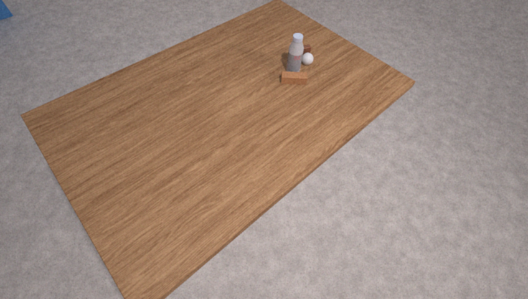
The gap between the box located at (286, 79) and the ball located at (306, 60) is 57 mm.
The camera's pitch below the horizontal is 56°.
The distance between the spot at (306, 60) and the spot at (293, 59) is 76 mm.
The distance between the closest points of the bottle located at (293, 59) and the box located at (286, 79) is 13 mm.
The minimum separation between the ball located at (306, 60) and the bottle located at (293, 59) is 21 mm.
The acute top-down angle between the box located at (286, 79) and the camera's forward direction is 88°.
